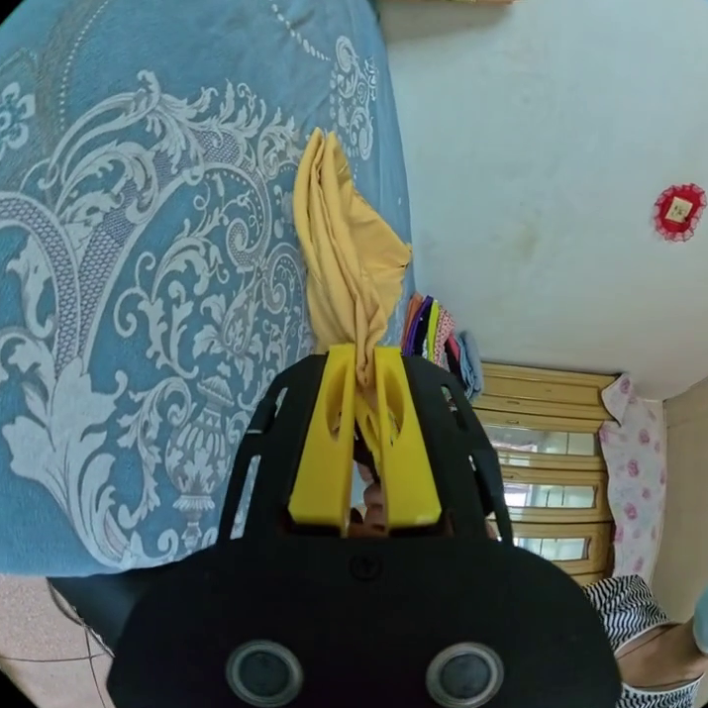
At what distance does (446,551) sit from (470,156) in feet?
3.096

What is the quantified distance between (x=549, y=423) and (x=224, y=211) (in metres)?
2.027

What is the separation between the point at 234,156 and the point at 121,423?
0.200 meters

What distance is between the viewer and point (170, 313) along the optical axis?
15.0 centimetres

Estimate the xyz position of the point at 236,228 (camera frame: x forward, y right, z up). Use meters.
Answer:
(0.196, -0.093, 0.099)

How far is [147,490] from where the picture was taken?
130 millimetres

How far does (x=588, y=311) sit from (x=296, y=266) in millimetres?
1511

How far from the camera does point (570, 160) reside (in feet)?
1.806

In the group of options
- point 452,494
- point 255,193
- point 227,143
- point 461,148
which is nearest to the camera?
point 452,494

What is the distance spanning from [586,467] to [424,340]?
1.538 meters

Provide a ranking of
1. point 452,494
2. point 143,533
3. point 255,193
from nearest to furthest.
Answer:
point 452,494 < point 143,533 < point 255,193

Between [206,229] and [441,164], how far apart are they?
831 millimetres

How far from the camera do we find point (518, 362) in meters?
1.783

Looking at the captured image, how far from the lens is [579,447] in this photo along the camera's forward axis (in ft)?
4.700

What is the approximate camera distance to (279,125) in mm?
212

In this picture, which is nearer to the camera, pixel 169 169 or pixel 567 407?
pixel 169 169

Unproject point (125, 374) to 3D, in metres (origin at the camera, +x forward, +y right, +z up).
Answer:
(0.122, -0.125, -0.011)

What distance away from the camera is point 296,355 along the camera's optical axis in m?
0.319

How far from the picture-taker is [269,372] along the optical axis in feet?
0.886

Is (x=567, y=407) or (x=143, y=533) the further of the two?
(x=567, y=407)

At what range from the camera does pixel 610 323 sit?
44.17 inches

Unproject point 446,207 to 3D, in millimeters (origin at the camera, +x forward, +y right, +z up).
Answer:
(868, 320, 516)
